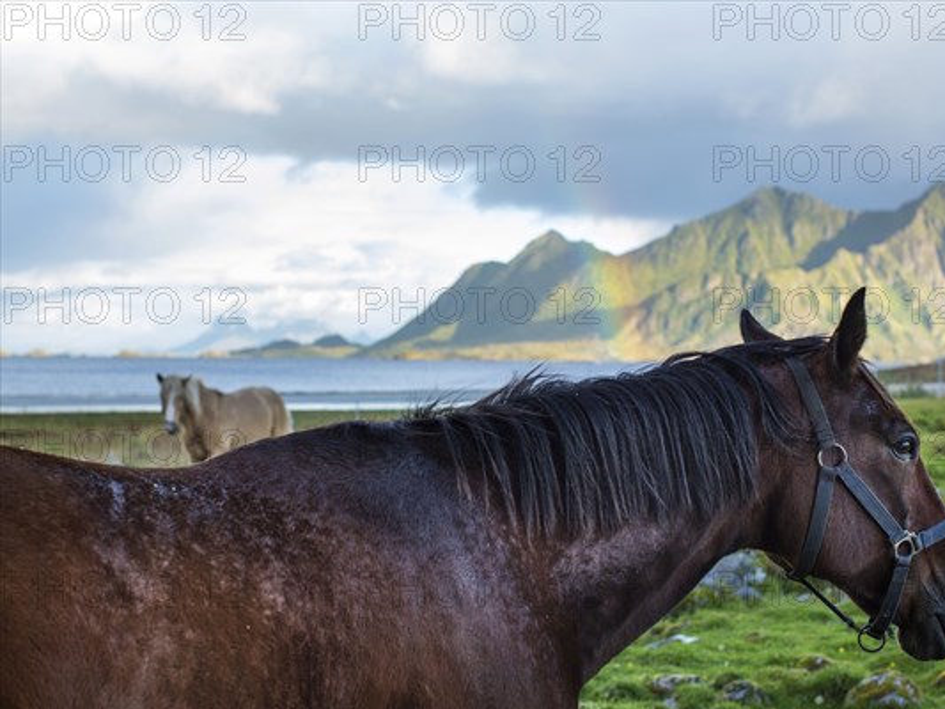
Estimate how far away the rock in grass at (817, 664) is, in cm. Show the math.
Opposite edges: (797, 666), (831, 659)
True size ≈ 36.6 cm
Apparent size = √((831 - 797)² + (666 - 659)²) = 35 px
Focal length ≈ 1020 px
Distance from the camera = focal length × true size / apparent size = 1020 × 36.6 / 35 = 1066.6 cm
